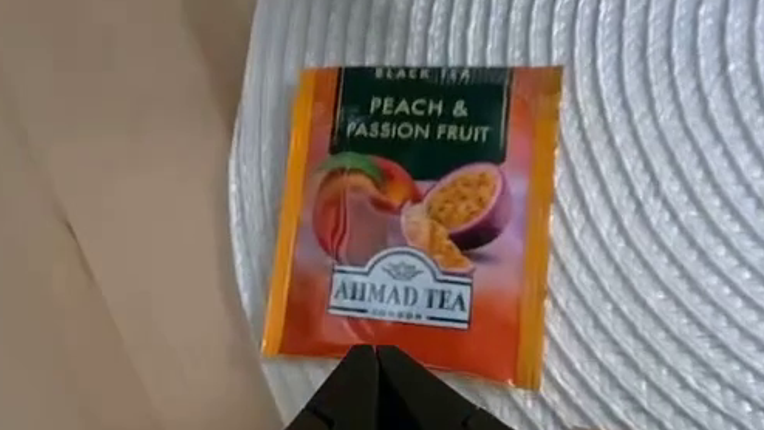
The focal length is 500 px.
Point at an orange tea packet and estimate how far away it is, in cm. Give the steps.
Position in the image: (412, 240)
Endpoints: (281, 209), (547, 228)
Span in the image = √((547 − 281)² + (228 − 209)²) = 267 px
True span ≈ 6.2 cm
Distance from the camera = focal length × true span ÷ span in the image = 500 × 6.2 ÷ 267 = 11.6 cm
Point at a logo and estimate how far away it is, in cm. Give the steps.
Position in the image: (395, 290)
Endpoints: (333, 277), (470, 292)
Span in the image = √((470 − 333)² + (292 − 277)²) = 138 px
True span ≈ 3.1 cm
Distance from the camera = focal length × true span ÷ span in the image = 500 × 3.1 ÷ 138 = 11.2 cm
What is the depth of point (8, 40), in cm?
15.7
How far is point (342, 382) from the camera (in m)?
0.08
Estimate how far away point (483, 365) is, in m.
0.11
